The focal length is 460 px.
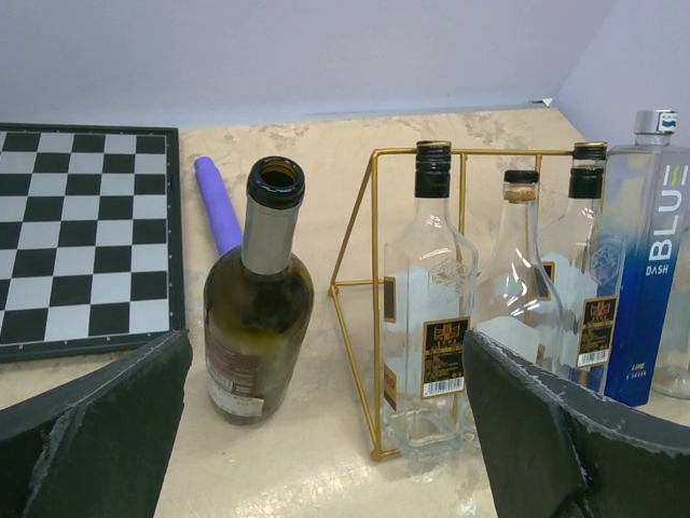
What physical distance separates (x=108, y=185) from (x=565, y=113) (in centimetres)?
84.8

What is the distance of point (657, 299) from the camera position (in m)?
0.463

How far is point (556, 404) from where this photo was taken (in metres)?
0.085

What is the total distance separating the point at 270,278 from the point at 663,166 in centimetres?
38.1

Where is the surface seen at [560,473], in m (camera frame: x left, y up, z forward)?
(-0.039, -0.038, 0.082)

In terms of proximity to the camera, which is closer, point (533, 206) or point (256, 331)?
point (256, 331)

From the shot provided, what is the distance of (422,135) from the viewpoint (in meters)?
0.764

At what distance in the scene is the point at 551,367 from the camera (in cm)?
40.8

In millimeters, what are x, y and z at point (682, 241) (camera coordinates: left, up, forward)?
(-361, 19, 484)

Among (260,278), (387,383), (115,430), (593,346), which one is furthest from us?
(593,346)

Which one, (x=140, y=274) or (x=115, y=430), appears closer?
(x=115, y=430)

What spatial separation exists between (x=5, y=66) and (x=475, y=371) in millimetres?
644

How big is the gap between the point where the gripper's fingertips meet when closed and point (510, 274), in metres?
0.297

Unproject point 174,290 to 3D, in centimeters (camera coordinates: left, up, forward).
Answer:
(17.5, -3.3, 47.7)

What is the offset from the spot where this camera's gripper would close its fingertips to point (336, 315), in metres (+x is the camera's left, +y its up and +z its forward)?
(0.003, -0.038, 0.377)

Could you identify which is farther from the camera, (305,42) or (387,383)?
(305,42)

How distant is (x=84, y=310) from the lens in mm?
443

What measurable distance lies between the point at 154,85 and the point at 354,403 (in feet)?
1.585

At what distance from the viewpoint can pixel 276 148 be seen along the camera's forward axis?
0.668m

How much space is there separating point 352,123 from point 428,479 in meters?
0.527

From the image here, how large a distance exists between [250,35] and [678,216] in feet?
1.782

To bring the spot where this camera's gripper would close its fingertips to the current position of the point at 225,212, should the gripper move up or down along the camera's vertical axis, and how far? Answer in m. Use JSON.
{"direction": "up", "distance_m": 0.080}

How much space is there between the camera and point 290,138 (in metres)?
0.687

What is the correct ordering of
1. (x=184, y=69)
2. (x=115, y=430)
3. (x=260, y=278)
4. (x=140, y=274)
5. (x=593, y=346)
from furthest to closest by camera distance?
(x=184, y=69)
(x=140, y=274)
(x=593, y=346)
(x=260, y=278)
(x=115, y=430)

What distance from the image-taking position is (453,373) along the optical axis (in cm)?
39.7

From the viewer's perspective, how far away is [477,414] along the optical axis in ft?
0.428

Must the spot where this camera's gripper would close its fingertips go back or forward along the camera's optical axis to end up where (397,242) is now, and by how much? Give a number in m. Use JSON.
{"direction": "forward", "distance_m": 0.244}
